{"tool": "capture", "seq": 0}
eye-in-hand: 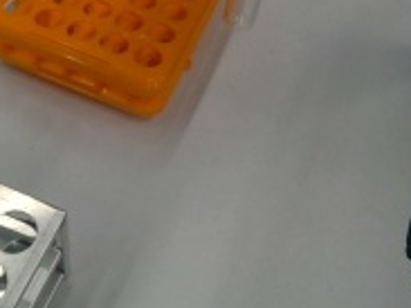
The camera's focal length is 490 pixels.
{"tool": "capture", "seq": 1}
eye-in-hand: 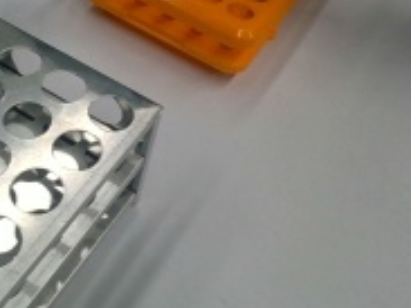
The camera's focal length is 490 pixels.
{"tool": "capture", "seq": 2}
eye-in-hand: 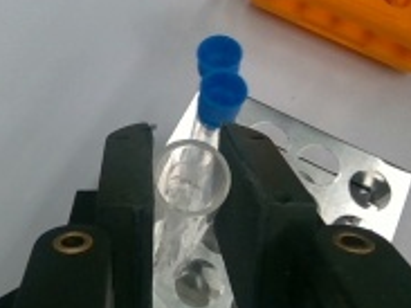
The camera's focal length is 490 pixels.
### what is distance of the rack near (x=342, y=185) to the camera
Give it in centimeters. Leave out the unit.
21.8

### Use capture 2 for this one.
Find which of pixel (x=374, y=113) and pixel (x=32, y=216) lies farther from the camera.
pixel (x=374, y=113)

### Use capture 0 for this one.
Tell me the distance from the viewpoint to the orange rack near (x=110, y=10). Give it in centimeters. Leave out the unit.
30.5

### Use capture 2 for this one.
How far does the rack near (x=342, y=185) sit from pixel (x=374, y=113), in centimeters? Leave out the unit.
12.2

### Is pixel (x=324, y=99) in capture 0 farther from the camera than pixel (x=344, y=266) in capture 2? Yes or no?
Yes.

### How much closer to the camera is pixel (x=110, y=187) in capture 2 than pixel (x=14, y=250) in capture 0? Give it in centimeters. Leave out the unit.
10.6

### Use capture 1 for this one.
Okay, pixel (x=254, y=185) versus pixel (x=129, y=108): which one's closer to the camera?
pixel (x=129, y=108)

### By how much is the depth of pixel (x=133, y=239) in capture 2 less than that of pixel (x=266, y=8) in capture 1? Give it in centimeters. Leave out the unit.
23.1

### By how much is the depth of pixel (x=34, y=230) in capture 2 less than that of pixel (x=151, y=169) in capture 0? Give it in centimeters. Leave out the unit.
4.2

